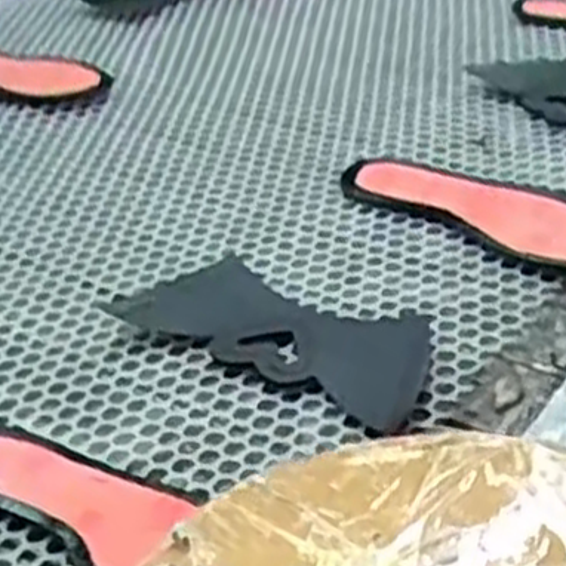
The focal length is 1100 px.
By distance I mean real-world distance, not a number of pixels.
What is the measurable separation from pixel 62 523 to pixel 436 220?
1.145 feet

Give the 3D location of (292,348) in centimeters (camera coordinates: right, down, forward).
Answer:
(0.6, 4.1, 68.0)

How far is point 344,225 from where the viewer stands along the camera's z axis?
0.801 metres

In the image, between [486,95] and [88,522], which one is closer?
[88,522]

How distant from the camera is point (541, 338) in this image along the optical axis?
2.185ft

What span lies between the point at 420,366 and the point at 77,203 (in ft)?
1.121

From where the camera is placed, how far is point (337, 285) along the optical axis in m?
0.735

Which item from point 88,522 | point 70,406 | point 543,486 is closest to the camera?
point 543,486

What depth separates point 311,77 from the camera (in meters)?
1.030

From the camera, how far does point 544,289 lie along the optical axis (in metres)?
0.701

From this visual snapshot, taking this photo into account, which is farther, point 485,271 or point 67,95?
point 67,95

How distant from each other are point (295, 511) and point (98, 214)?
1.541 ft

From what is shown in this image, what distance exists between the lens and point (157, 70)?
1064 mm

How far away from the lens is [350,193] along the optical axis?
0.827 metres

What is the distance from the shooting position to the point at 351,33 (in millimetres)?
1103

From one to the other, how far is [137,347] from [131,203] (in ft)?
0.623

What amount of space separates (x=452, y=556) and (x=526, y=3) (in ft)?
2.636

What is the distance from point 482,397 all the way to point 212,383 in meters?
0.162

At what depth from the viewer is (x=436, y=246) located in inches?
30.13

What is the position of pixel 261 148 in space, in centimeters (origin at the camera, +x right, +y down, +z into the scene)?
(-1.5, -10.4, 90.7)

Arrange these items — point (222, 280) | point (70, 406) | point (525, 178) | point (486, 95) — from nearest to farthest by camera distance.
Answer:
point (70, 406) → point (222, 280) → point (525, 178) → point (486, 95)

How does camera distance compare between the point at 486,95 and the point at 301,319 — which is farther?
the point at 486,95

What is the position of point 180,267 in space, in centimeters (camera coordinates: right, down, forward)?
(-6.9, -0.9, 78.6)
